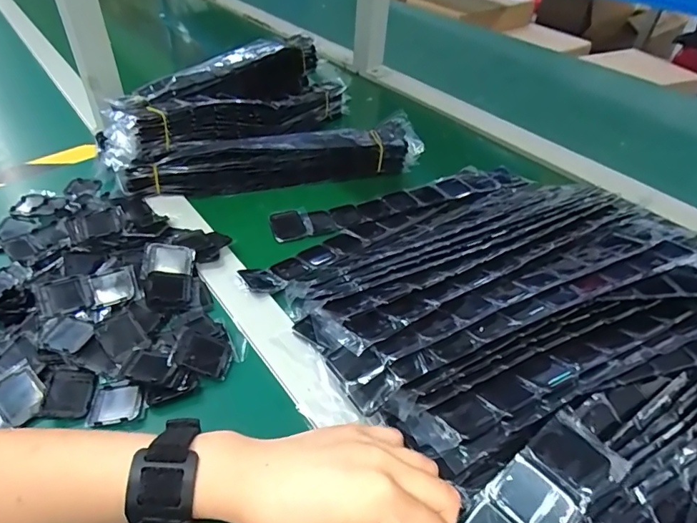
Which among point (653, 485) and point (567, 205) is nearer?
point (653, 485)

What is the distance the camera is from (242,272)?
1.411 ft

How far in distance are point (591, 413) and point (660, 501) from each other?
2.26 inches

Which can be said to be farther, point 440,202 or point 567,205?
point 440,202

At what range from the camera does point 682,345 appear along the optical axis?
0.36m

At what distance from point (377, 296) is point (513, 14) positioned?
66.30 inches

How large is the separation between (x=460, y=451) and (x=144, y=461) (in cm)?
18.3

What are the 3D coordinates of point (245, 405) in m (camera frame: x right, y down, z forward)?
(-0.080, 0.111, 0.352)

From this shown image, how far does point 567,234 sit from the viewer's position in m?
0.45

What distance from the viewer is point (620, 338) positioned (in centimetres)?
36.3

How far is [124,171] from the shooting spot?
19.17 inches

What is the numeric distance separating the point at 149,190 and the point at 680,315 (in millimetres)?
509

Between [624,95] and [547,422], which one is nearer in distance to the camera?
[547,422]

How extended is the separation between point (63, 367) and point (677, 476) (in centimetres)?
42.1

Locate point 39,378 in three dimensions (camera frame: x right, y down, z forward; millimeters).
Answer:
(-241, 91, 340)

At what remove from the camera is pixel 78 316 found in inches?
14.39

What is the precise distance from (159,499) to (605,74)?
2.905 feet

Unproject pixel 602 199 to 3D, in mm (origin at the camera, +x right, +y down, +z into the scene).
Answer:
(249, -61, 497)

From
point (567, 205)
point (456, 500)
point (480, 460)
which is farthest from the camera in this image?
point (567, 205)

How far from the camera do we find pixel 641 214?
18.90 inches

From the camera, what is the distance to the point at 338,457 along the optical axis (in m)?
0.25

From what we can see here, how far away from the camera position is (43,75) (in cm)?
153.1

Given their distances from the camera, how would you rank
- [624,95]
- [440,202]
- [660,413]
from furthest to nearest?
[624,95]
[440,202]
[660,413]
